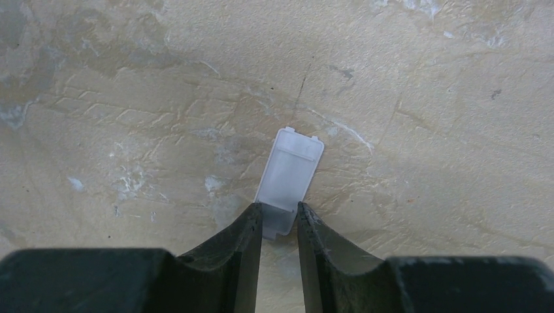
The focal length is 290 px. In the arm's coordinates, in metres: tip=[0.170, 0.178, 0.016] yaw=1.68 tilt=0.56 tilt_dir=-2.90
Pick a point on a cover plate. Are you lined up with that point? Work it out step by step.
Cover plate: at (291, 163)
Where the gripper would land: (279, 206)
Error right in the image ~ 0.006 m
Error up in the image ~ 0.025 m
Image right, in the arm's axes = (cos(yaw), sin(yaw)) = (cos(1.68), sin(1.68)) = (-0.109, 0.994)
Image up, in the arm's axes = (-sin(yaw), cos(yaw)) = (-0.994, -0.109)
Move = error right * image right + error up * image up = 0.006 * (-0.109, 0.994) + 0.025 * (-0.994, -0.109) = (-0.026, 0.003) m
Target = tip + move = (0.170, 0.178) + (-0.026, 0.003) = (0.144, 0.181) m
Distance to move = sqrt((-0.026)**2 + 0.003**2) = 0.026 m
Lined up (within 0.02 m)? 0.026 >= 0.02, so no
